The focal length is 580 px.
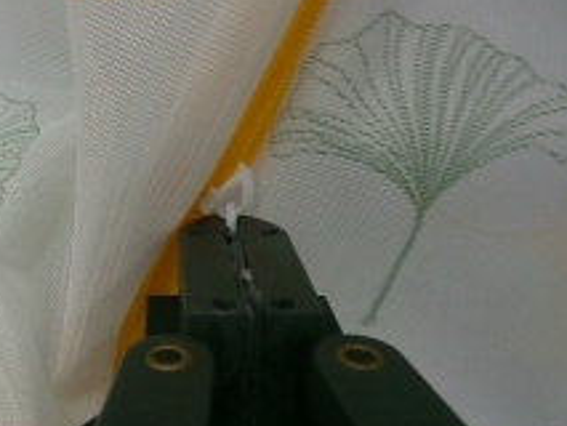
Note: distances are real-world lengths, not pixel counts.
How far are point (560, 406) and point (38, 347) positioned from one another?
11.8cm

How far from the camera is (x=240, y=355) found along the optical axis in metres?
0.08

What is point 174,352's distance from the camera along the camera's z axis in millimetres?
69

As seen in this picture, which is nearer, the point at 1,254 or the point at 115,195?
the point at 115,195

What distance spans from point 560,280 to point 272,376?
108 mm

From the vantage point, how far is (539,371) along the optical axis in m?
0.15

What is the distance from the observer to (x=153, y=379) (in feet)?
0.21

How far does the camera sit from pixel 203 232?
0.10 metres

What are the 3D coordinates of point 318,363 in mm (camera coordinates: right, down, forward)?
(4, 17, 68)

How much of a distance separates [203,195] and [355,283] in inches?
2.11

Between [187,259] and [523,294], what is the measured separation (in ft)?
0.33

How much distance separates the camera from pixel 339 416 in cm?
6.2

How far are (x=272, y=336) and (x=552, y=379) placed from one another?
99mm

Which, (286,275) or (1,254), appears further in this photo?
(1,254)

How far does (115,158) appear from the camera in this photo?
90mm

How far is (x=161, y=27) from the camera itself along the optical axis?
0.09 m

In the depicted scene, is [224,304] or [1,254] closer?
[224,304]

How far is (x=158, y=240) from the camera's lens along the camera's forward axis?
98mm

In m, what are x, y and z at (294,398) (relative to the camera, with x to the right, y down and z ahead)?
(0.001, 0.024, 0.077)

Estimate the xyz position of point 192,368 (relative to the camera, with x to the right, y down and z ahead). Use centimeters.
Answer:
(-1.1, 1.8, 6.6)

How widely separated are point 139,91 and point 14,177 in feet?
0.22
